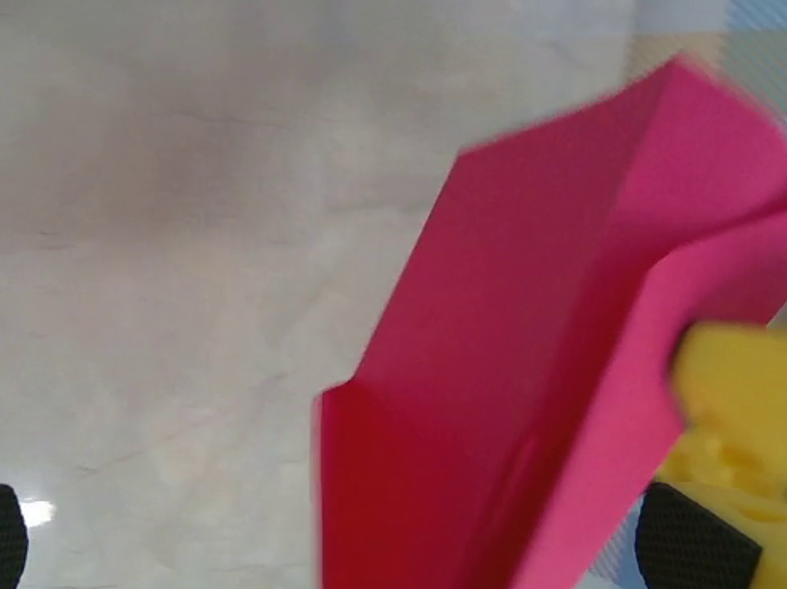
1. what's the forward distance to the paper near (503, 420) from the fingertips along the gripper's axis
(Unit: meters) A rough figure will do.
about 0.04m
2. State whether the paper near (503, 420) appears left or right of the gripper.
right
